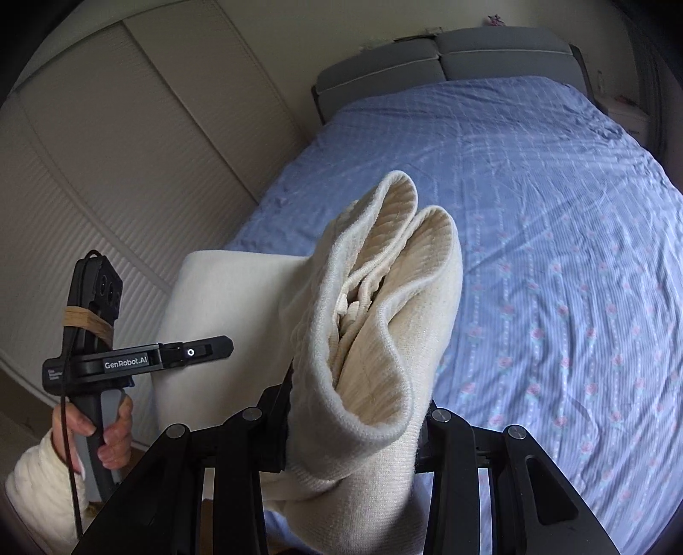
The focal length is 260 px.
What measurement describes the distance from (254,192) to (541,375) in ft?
6.337

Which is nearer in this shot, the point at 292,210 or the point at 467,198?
the point at 467,198

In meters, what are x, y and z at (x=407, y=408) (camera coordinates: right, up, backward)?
(0.016, -0.029, -0.060)

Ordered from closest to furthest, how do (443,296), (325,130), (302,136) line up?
(443,296) → (325,130) → (302,136)

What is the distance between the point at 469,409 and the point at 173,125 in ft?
6.117

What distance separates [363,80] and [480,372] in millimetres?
1778

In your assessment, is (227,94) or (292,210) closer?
(292,210)

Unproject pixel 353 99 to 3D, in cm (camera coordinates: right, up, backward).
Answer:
(5.4, 125.9, -138.5)

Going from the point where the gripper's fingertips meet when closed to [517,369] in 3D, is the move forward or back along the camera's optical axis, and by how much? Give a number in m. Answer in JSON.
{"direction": "forward", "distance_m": 0.137}

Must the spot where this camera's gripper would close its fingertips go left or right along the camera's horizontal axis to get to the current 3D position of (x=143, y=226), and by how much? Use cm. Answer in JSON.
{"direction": "left", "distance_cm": 107.2}

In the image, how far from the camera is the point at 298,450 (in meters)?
0.064

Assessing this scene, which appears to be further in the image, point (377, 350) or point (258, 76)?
point (258, 76)

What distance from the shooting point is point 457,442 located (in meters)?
0.056

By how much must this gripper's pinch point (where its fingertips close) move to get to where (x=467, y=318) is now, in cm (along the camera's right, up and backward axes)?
(17.0, -0.1, -20.9)

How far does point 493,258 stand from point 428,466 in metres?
0.397

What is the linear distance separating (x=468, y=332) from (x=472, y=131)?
2.345 ft

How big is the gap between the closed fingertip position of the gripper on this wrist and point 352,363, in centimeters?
5.0

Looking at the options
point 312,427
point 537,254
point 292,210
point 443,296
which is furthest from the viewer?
point 292,210

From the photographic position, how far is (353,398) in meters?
0.073

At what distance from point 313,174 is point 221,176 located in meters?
0.945

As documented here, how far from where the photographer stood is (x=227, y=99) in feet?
4.616

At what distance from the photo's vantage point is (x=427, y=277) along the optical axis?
3.76 inches

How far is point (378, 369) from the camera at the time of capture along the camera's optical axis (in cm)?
7.3

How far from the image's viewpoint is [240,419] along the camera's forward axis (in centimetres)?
6.9

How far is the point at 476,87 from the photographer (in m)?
0.851

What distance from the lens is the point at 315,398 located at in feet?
0.203

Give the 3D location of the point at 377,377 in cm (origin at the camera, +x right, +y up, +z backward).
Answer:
(0.9, -2.4, -7.1)
